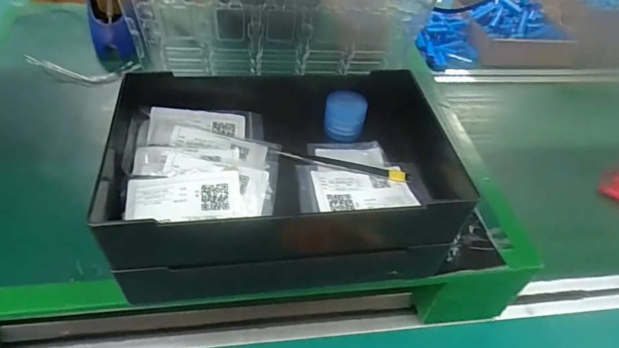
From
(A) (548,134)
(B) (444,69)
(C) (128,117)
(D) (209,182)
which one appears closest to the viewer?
(D) (209,182)

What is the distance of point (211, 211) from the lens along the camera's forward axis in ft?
1.007

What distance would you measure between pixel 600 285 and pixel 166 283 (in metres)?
0.487

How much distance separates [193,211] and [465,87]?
64.4cm

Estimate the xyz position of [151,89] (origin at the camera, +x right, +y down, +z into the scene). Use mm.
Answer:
(-140, -75, 375)

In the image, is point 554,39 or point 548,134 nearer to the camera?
point 548,134

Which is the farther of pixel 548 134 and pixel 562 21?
pixel 562 21

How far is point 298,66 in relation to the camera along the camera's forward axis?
16.41 inches

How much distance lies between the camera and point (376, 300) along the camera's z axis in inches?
18.36

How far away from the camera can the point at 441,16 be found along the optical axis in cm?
85.3

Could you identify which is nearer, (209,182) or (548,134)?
(209,182)

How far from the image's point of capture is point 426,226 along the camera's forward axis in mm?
335

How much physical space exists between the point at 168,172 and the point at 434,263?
225mm

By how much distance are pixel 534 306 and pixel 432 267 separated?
21.0 centimetres

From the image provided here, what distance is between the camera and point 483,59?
2.680ft

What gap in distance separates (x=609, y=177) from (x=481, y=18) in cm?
38.5

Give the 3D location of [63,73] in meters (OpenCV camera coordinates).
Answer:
(-0.298, -0.121, 0.510)

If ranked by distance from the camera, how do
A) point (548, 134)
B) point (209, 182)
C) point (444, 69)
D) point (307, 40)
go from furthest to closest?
point (444, 69) > point (548, 134) > point (307, 40) > point (209, 182)

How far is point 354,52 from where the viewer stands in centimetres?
40.6

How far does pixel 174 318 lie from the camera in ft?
1.380

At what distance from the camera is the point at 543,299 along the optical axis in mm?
485

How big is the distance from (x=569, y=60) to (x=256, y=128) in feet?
2.457

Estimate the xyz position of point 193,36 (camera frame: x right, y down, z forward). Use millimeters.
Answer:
(-100, -119, 365)
